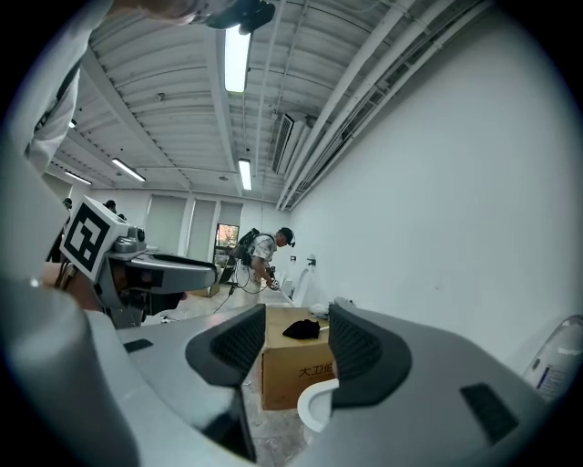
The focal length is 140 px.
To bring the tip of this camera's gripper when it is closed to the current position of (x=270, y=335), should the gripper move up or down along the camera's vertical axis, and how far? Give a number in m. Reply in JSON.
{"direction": "down", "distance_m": 0.613}

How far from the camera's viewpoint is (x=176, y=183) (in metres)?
3.241

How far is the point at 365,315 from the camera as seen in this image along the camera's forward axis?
0.083 m

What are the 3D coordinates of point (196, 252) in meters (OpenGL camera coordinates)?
(-2.885, -0.462, -3.589)

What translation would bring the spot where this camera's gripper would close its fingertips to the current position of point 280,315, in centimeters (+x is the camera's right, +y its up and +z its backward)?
(-11.4, -65.4, -103.5)

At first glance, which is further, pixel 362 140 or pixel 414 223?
pixel 362 140

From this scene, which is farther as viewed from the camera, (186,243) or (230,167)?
(186,243)

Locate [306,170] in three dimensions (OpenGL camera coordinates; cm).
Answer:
(20.7, 105.9, -206.3)

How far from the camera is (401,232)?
0.816 m

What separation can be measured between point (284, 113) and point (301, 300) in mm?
2265

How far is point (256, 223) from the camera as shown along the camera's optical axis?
3.940 metres

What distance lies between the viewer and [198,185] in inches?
137.13

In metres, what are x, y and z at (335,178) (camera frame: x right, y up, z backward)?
(0.595, 0.823, -1.816)

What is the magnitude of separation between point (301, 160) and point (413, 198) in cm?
155.8

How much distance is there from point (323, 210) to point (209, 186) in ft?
11.444

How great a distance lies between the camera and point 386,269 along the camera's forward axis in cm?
89.2

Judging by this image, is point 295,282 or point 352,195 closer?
point 352,195

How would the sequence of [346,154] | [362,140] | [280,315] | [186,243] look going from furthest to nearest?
[186,243] → [346,154] → [362,140] → [280,315]

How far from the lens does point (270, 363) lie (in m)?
0.651

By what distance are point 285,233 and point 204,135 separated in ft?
6.975

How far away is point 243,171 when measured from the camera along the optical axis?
2315 millimetres

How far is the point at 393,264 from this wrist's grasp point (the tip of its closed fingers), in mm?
1038

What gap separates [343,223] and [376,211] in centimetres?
48.0

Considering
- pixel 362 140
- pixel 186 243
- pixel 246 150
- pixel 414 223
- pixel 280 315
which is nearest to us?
pixel 414 223

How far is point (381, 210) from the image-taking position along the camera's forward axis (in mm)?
1013

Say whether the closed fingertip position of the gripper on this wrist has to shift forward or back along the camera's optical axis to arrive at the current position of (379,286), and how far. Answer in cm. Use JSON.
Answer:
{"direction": "forward", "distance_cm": 81.9}

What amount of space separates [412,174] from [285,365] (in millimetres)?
1509
